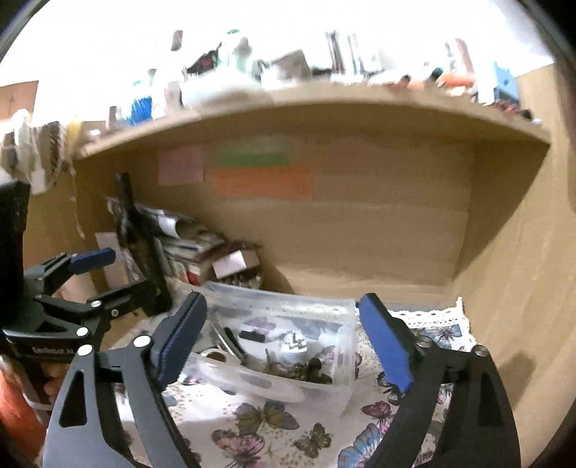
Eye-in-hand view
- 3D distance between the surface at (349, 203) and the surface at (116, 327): 0.532 meters
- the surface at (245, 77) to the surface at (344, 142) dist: 0.234 meters
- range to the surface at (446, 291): 0.375 meters
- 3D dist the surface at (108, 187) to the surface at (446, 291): 0.802 meters
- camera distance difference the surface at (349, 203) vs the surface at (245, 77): 0.226 meters
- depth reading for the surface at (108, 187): 0.398 meters
